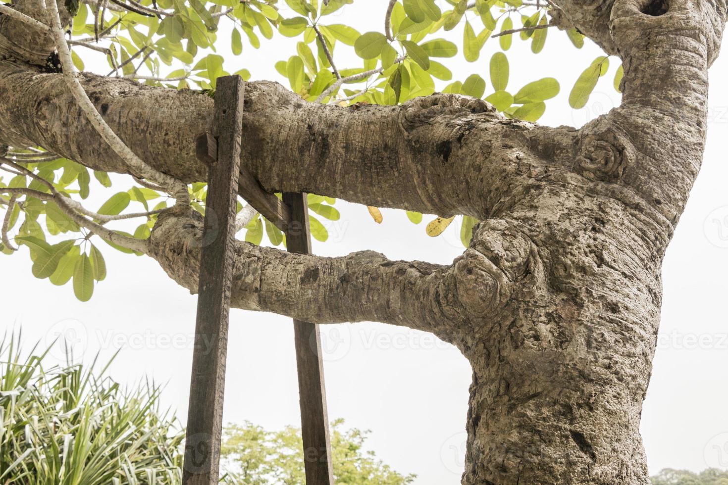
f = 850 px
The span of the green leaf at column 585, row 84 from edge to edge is 6cm.
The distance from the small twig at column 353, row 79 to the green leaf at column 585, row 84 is 73cm.
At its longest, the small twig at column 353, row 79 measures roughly 31cm.
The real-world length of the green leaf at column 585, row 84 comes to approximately 17cm.
